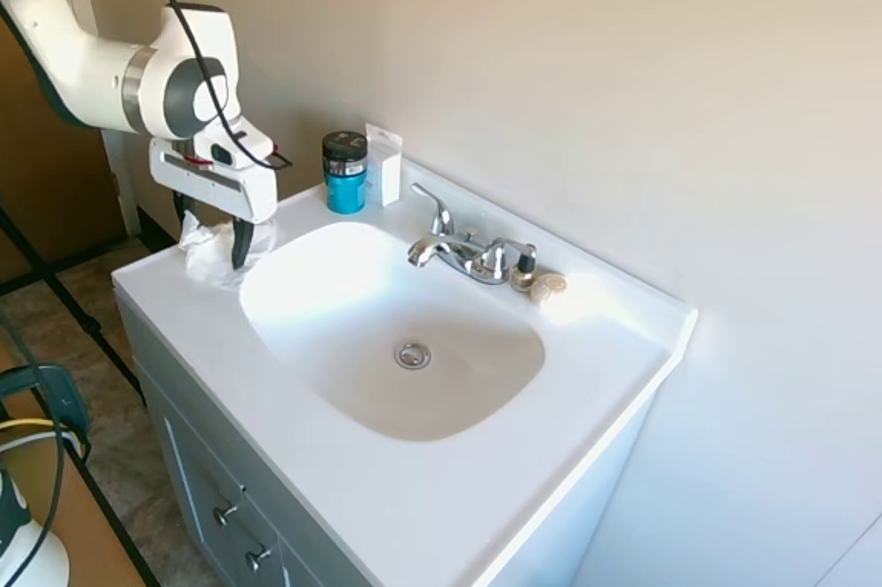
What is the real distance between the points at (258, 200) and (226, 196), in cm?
5.5
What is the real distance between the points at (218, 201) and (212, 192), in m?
0.014
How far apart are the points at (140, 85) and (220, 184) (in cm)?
19.0
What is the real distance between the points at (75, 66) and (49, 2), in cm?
7.0
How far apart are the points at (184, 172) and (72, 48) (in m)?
0.219
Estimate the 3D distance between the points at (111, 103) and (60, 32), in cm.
7.8
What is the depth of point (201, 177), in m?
0.776
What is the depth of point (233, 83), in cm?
71.6
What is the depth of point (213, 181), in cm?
76.6
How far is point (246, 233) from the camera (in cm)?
80.6
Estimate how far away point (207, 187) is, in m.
0.778
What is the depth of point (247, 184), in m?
0.725
